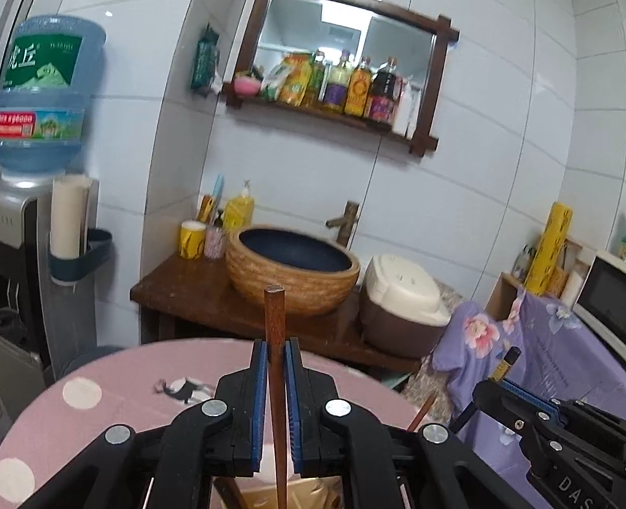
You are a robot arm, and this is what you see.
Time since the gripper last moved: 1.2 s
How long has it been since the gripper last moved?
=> It has been 1.2 s since the gripper last moved.
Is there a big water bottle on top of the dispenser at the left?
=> Yes, a large blue-tinted water bottle sits on top of the dispenser.
How far off is the reddish-brown wooden chopstick at (277, 334) from whoever took this picture?
=> About 118 millimetres
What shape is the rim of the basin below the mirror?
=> The basin's rim is round.
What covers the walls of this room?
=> White tiles
